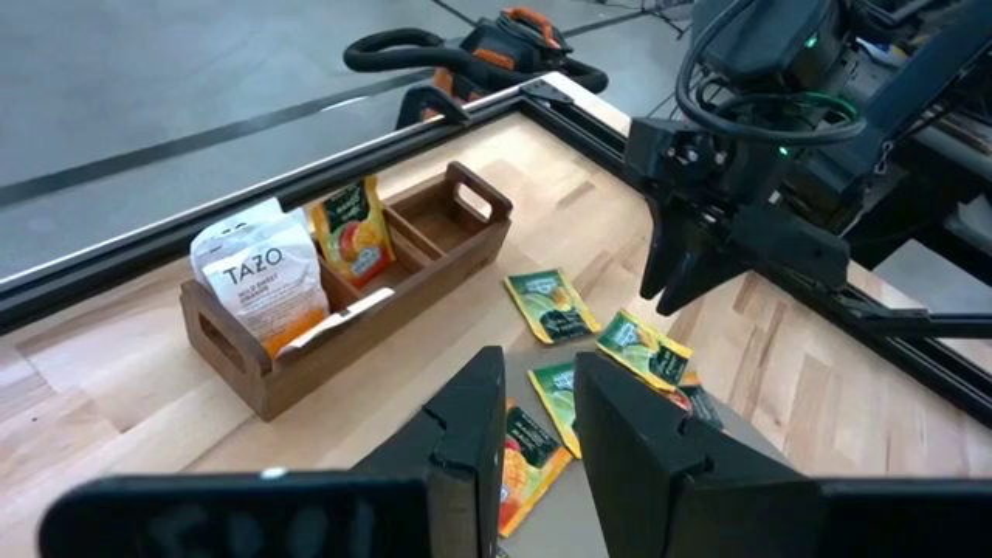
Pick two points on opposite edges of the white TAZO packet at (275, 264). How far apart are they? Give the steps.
True size: about 6.3 cm
Endpoints: (223, 305), (310, 238)
Size in pixels = sqrt((310 - 223)^2 + (305 - 238)^2) = 110 px
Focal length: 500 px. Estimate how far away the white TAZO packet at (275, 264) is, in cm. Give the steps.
Depth = focal length * true size / size in pixels = 500 * 6.3 / 110 = 28.6 cm
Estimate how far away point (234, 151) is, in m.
1.725
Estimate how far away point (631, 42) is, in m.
3.664
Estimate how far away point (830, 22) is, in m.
0.256
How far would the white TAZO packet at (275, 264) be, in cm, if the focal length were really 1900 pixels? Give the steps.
Depth = focal length * true size / size in pixels = 1900 * 6.3 / 110 = 108.8 cm
